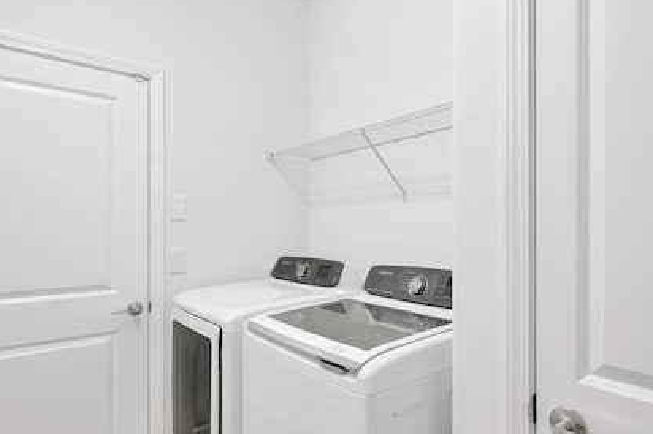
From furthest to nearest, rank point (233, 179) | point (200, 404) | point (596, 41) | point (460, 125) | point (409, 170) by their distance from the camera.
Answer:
1. point (233, 179)
2. point (409, 170)
3. point (200, 404)
4. point (460, 125)
5. point (596, 41)

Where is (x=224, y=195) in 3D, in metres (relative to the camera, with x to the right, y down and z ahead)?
(-0.59, -0.12, 2.38)

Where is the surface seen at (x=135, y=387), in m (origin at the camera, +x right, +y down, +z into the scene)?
(-0.95, 0.86, 2.03)

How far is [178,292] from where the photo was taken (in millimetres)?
2175

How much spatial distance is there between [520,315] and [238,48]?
2234 millimetres

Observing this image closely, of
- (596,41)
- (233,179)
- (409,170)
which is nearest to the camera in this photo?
(596,41)

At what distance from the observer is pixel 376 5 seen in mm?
2245

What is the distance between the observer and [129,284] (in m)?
2.05

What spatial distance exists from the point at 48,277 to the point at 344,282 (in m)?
1.35

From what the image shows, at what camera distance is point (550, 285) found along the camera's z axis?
850mm

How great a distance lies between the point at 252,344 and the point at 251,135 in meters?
1.46

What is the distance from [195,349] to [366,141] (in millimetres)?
1301

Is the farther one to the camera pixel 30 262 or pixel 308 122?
pixel 308 122

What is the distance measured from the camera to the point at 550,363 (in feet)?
2.78

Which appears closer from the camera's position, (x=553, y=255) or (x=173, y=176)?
(x=553, y=255)

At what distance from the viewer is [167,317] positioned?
214cm

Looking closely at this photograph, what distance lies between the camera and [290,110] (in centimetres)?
267

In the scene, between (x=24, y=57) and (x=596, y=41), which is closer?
(x=596, y=41)

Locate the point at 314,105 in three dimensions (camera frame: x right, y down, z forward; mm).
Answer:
(-66, -742, 2690)

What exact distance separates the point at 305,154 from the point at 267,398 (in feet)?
5.43

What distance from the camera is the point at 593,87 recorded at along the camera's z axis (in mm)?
801

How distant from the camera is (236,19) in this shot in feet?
8.07

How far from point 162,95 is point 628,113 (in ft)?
6.82
